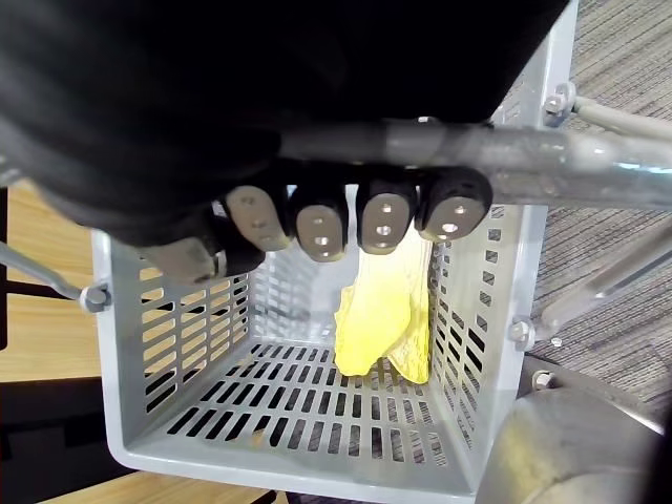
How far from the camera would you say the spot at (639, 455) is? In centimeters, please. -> 8.6 cm
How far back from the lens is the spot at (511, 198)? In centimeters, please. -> 8.5 cm
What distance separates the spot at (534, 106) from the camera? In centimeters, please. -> 16.6 cm
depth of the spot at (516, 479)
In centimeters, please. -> 9.9 cm
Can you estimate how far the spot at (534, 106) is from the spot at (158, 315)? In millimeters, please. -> 292 mm
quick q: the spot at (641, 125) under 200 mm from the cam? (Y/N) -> Y
